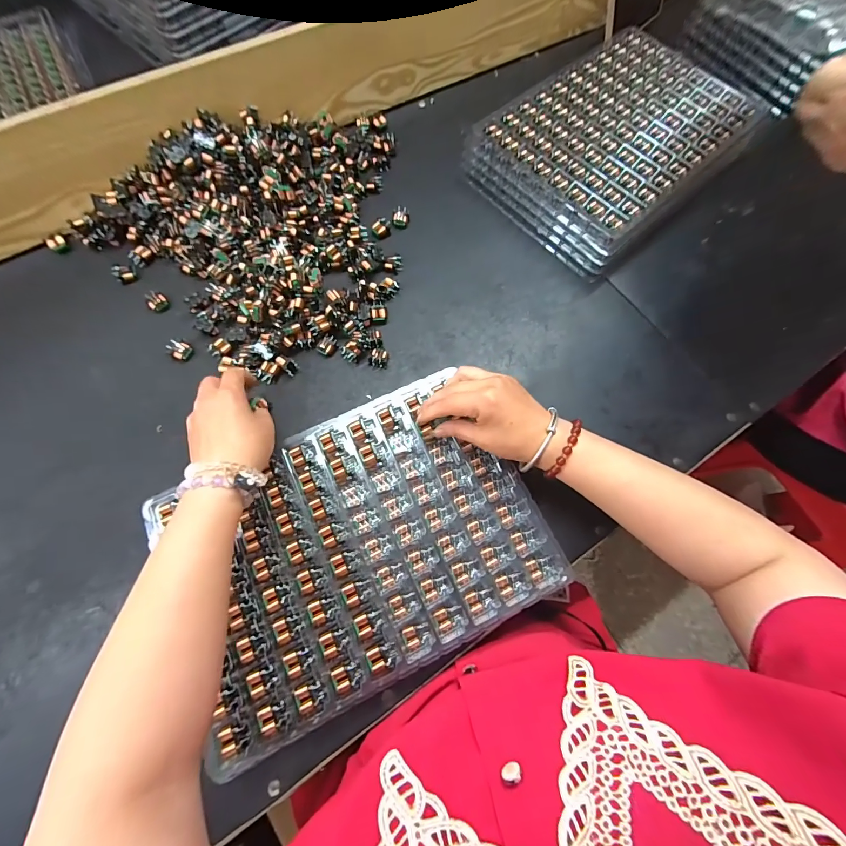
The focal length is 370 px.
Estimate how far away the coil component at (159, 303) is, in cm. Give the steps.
Opposite edges: (145, 302), (170, 302)
True span ≈ 3.0 cm
Span in pixels = 170 − 145 = 25 px
Distance from the camera = focal length × true span / span in pixels = 370 × 3.0 / 25 = 44.4 cm
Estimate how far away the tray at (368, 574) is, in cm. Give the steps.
Opposite edges: (206, 764), (569, 563)
True span ≈ 39.4 cm
Span in pixels = √((569 − 206)² + (764 − 563)²) = 415 px
Distance from the camera = focal length × true span / span in pixels = 370 × 39.4 / 415 = 35.1 cm
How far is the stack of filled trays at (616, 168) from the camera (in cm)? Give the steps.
Opposite edges: (513, 221), (693, 63)
True span ≈ 33.1 cm
Span in pixels = √((693 − 513)² + (221 − 63)²) = 240 px
Distance from the camera = focal length × true span / span in pixels = 370 × 33.1 / 240 = 51.0 cm
